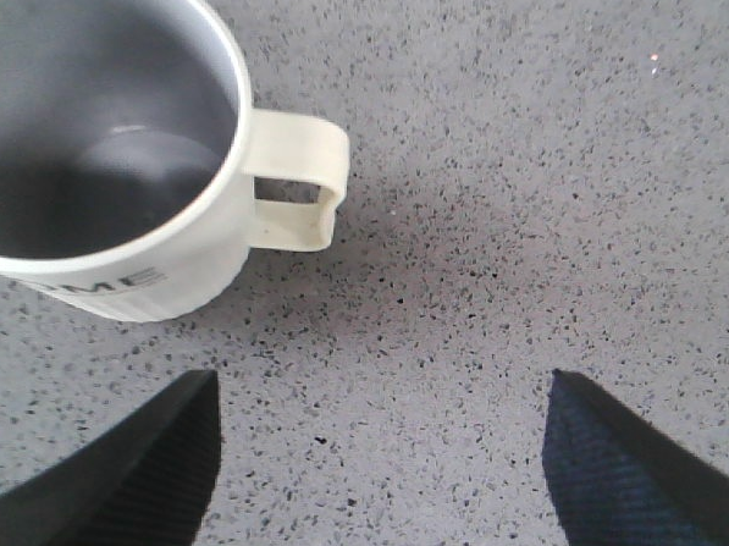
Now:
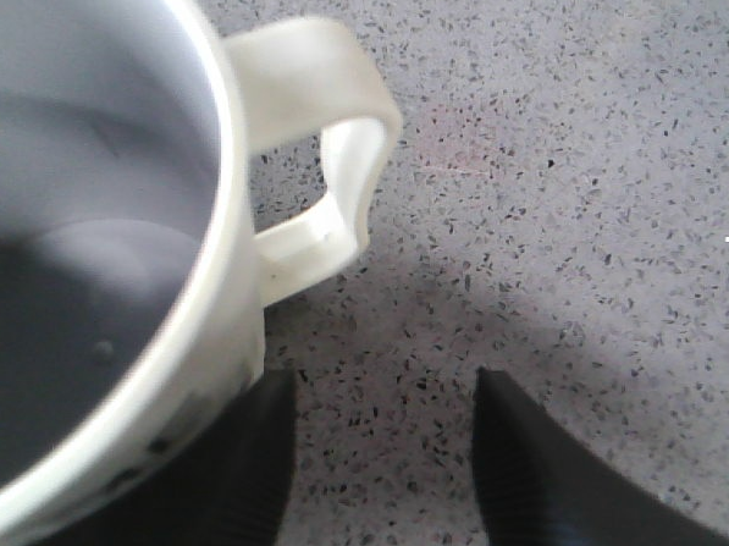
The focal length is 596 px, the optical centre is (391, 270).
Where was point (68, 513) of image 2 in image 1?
on the gripper
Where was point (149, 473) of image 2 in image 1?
on the gripper
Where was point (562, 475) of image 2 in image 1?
on the gripper
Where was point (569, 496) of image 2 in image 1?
on the gripper
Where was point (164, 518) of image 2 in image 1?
on the gripper
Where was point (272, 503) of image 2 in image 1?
on the gripper
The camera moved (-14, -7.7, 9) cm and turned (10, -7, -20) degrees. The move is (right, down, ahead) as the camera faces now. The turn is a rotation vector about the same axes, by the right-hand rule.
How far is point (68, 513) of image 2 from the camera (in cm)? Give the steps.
Same point in image 1: it moves with the camera, so can't triangulate
Depth by eye ≈ 6.8 cm
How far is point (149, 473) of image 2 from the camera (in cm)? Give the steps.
Same point in image 1: it moves with the camera, so can't triangulate
Depth by eye ≈ 8.2 cm
